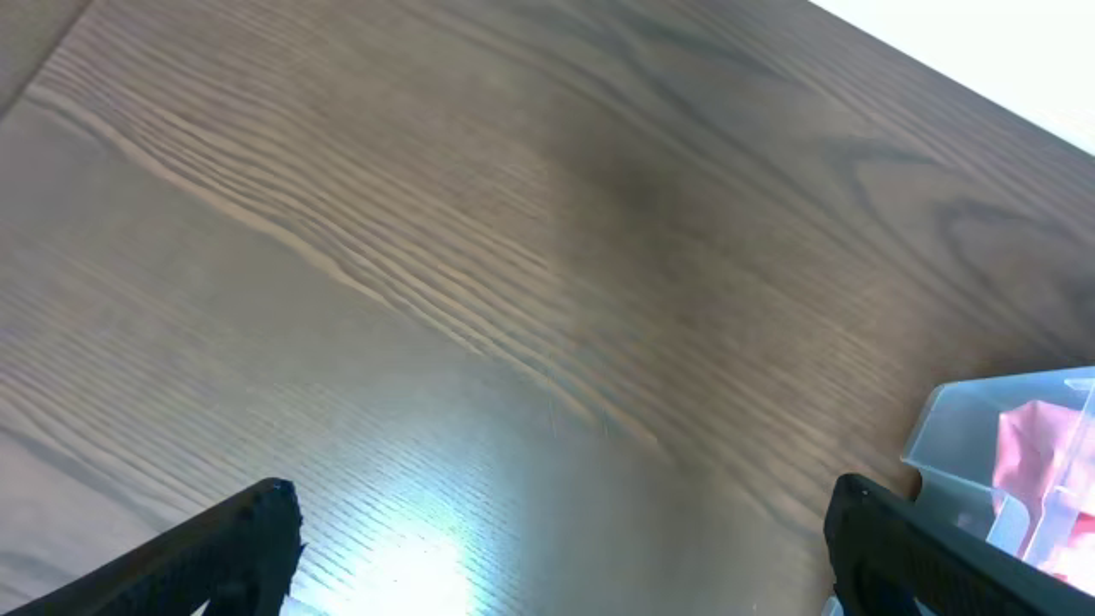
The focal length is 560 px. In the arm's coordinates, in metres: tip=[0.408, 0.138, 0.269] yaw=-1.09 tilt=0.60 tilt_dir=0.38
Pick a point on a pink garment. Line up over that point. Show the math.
Pink garment: at (1035, 447)
Spot straight below the gripper: (517, 418)
Error right in the image ≈ 0.301 m
Error up in the image ≈ -0.011 m
Image right, in the arm's axes = (cos(yaw), sin(yaw)) = (cos(-1.09), sin(-1.09)) = (0.462, -0.887)
Image up, in the arm's axes = (-sin(yaw), cos(yaw)) = (0.887, 0.462)
Move = error right · image right + error up · image up = 0.301 · (0.462, -0.887) + (-0.011) · (0.887, 0.462) = (0.129, -0.272) m
New position = tip + move = (0.408, 0.138) + (0.129, -0.272) = (0.537, -0.134) m
Distance to move = √(0.129² + (-0.272)²) = 0.301 m
Lined up to begin with (within 0.02 m)? 0.301 ≥ 0.02, so no
